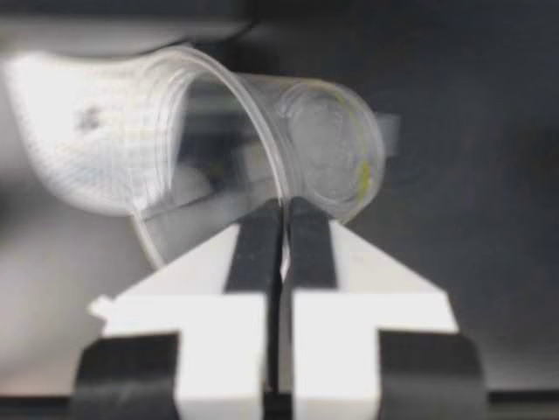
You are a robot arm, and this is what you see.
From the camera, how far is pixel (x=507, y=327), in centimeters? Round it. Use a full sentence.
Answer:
In camera coordinates, pixel (x=507, y=327) has a depth of 22 centimeters.
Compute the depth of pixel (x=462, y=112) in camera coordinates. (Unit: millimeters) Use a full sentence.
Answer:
Looking through the camera, pixel (x=462, y=112) is about 220 millimeters away.
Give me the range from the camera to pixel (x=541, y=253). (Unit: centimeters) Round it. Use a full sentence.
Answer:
From the lens, pixel (x=541, y=253) is about 21 centimeters away.
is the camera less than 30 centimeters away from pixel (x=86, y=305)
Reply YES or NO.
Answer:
NO.
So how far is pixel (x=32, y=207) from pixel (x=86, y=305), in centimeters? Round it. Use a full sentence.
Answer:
The distance from pixel (x=32, y=207) to pixel (x=86, y=305) is 10 centimeters.
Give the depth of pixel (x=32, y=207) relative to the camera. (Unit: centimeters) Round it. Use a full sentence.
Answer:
From the viewpoint of this photo, pixel (x=32, y=207) is 48 centimeters away.
